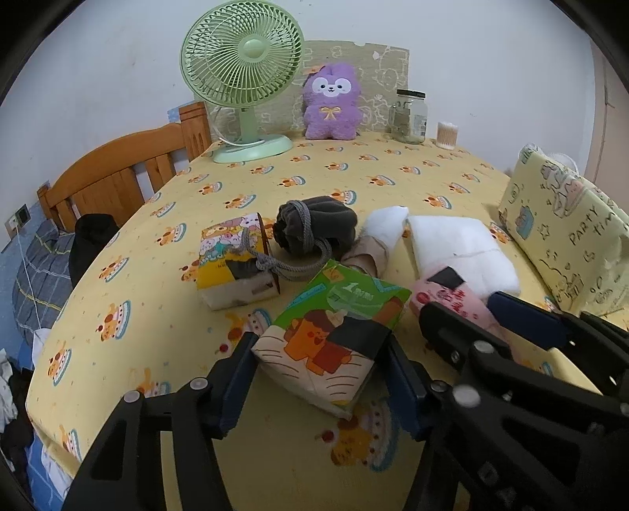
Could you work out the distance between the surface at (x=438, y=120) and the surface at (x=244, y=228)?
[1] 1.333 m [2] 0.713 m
[2]
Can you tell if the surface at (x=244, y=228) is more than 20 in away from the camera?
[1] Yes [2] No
[2]
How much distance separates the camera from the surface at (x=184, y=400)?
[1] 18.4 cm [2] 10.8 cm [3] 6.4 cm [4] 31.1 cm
[3]
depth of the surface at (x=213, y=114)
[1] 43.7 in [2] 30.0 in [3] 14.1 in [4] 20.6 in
[4]
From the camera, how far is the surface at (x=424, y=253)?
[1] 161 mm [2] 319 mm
[1]
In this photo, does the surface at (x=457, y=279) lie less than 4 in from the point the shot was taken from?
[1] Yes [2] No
[2]
